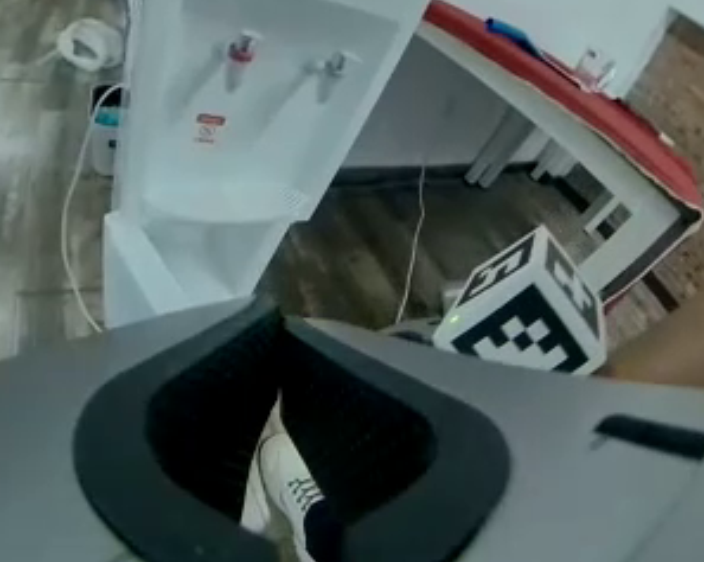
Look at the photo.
Does point (442, 252) lie farther from the camera than point (240, 93)? Return JSON.
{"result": true}
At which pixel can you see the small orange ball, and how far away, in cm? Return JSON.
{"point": null, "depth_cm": null}
What distance is there between point (378, 34) and the red-topped table located at (560, 84), in cm? Return JSON.
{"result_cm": 36.4}
